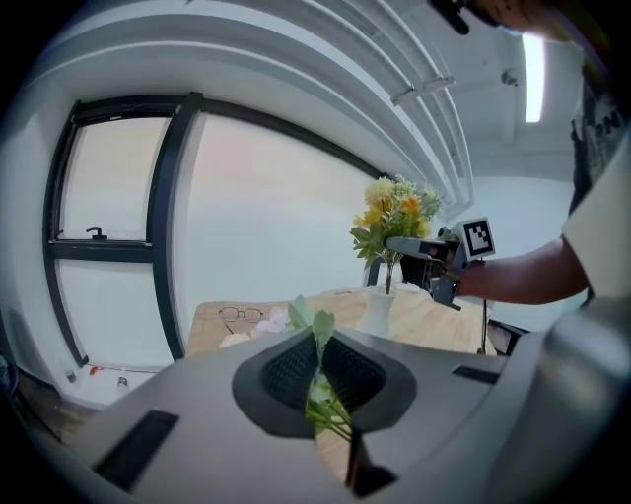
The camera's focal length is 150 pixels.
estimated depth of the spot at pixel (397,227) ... 23.9 cm
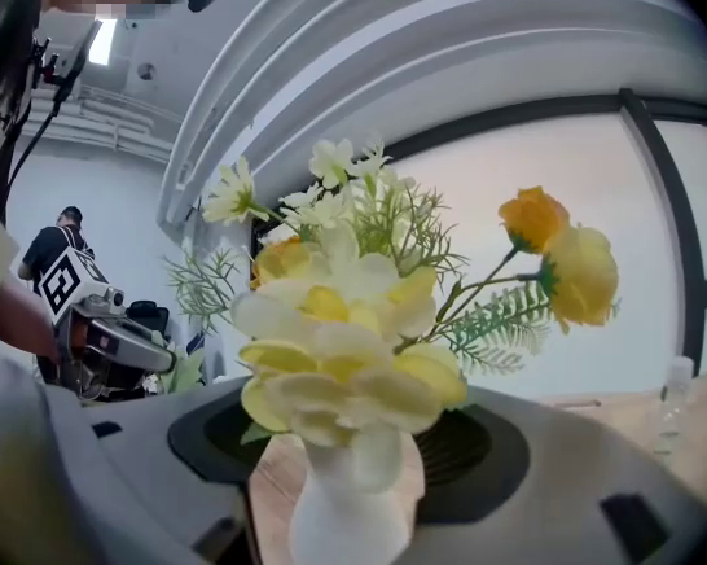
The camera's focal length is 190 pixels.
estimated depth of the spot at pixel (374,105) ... 64.9 cm
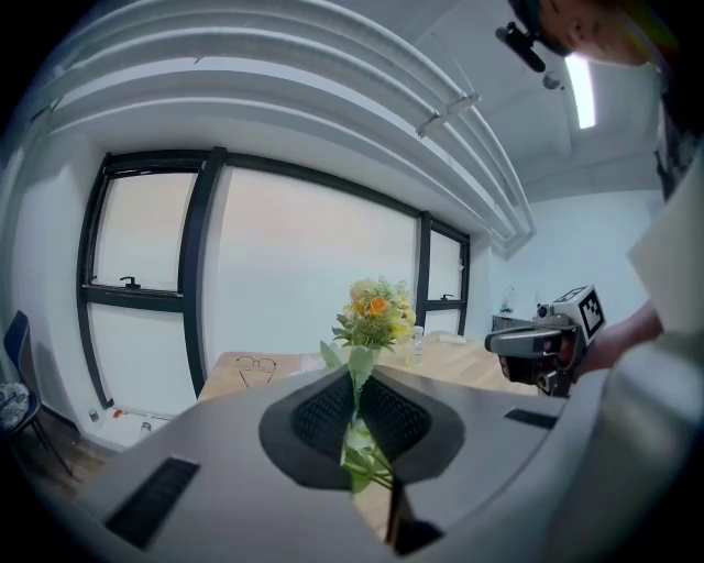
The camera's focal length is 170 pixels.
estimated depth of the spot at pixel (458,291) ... 189.7 cm
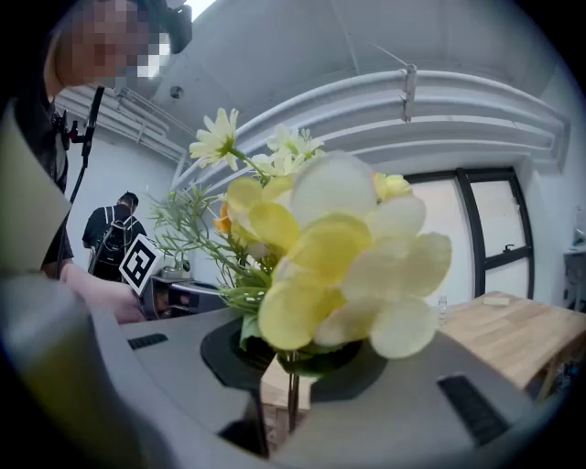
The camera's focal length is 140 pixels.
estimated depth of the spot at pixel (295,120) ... 84.0 cm
